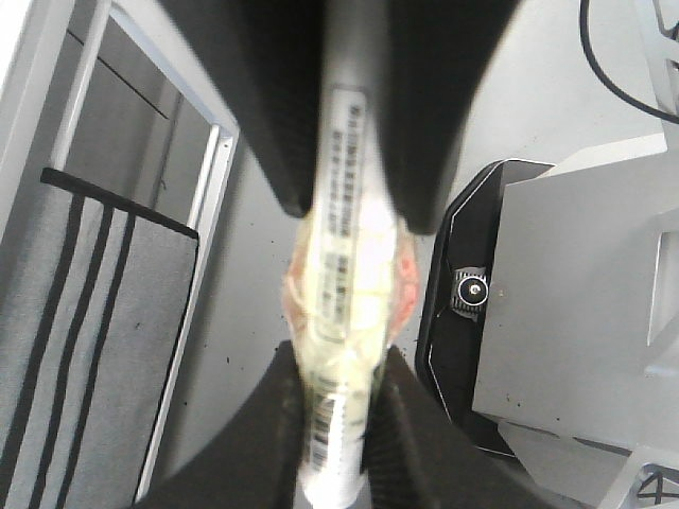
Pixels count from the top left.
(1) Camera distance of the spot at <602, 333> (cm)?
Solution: 55.1 cm
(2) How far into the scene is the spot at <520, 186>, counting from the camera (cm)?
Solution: 81.1 cm
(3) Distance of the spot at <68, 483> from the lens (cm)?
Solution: 44.9 cm
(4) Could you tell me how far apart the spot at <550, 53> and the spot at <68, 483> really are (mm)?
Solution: 1097 mm
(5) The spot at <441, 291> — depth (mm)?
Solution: 919 mm
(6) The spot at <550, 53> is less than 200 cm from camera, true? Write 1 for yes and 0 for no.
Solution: 1
